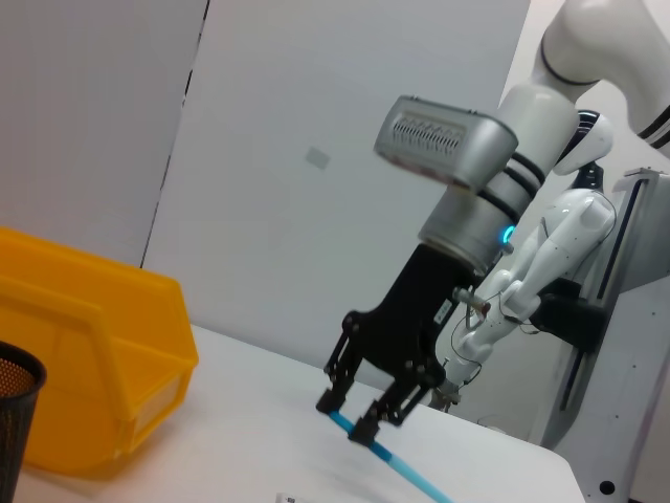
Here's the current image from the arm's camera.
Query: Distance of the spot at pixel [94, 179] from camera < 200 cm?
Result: Yes.
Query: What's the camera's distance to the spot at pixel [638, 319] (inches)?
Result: Its depth is about 74.5 in.
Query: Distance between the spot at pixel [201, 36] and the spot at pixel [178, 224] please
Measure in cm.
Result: Looks like 25.3 cm.
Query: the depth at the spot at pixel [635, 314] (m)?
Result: Looks like 1.892 m.
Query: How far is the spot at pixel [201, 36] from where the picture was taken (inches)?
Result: Roughly 33.6 in from the viewpoint.
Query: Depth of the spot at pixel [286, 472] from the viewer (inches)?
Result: The depth is 20.7 in.
